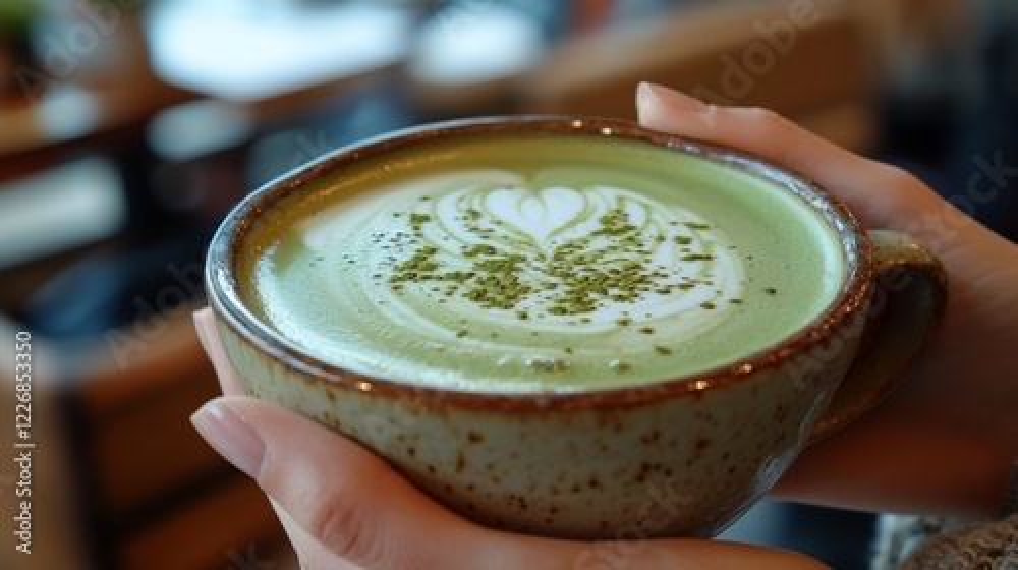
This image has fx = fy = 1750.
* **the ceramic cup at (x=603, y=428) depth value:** 27.2cm
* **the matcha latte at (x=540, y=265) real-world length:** 11.3cm
